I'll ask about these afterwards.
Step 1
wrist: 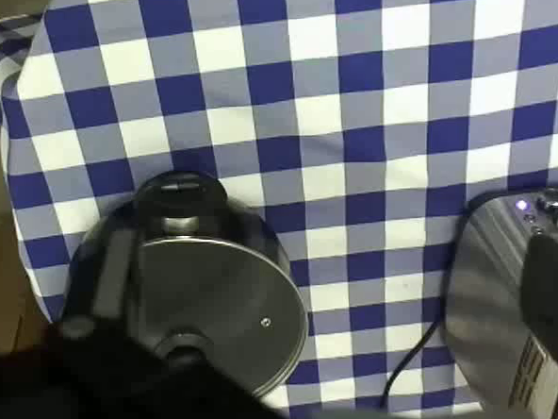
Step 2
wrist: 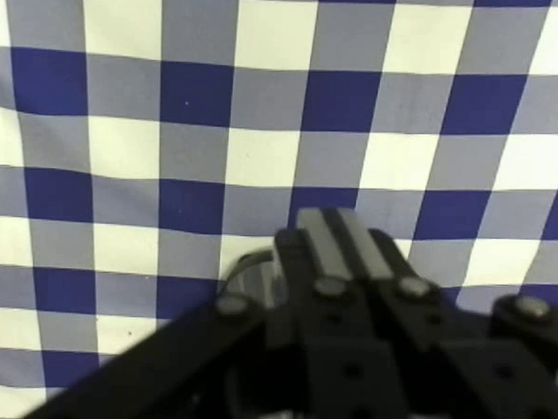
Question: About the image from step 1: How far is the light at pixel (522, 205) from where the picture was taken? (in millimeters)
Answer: 758 mm.

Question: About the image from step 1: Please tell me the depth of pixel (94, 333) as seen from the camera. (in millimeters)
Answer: 111 mm.

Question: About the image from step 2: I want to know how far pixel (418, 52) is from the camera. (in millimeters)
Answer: 411 mm.

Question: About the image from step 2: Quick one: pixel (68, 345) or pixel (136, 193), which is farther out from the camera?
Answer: Pixel (68, 345).

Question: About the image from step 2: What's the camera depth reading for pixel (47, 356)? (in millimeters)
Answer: 522 mm.

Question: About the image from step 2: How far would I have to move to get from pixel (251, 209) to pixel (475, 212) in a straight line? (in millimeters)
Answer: 150 mm.

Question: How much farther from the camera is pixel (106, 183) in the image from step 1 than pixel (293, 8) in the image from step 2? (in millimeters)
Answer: 318 mm.

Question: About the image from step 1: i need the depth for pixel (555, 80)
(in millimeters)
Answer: 709 mm.

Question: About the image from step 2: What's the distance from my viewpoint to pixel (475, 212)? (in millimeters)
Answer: 481 mm.

